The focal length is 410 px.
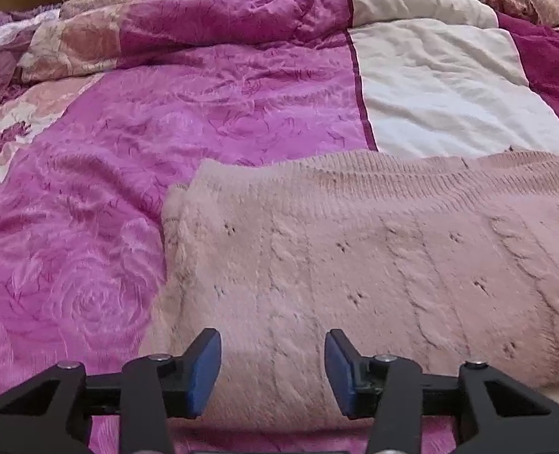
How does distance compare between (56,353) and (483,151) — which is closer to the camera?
(56,353)

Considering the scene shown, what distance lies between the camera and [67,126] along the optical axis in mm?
494

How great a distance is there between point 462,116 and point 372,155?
0.151m

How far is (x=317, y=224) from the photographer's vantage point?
0.917ft

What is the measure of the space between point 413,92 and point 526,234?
1.010 feet

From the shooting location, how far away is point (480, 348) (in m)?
0.184

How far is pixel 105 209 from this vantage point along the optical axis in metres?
0.317

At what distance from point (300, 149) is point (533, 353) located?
0.911ft

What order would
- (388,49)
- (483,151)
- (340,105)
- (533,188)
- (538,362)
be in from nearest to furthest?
(538,362), (533,188), (483,151), (340,105), (388,49)

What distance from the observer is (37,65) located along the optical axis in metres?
0.632

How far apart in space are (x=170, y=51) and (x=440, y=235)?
1.817 feet

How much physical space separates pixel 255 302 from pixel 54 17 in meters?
1.046

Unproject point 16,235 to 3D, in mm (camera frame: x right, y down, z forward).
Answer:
(-229, 6, 308)

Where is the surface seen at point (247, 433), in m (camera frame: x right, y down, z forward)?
(-0.015, 0.097, 0.177)

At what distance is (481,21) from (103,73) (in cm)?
66.8

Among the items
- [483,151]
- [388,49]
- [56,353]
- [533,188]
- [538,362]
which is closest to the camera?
[538,362]

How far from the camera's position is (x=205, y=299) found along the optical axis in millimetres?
208

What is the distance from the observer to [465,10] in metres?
0.609

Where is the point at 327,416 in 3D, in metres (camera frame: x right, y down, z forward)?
(0.022, 0.086, 0.173)

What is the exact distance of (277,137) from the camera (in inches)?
16.30

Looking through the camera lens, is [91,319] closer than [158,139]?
Yes

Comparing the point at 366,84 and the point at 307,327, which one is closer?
the point at 307,327

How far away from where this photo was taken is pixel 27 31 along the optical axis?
0.636 metres
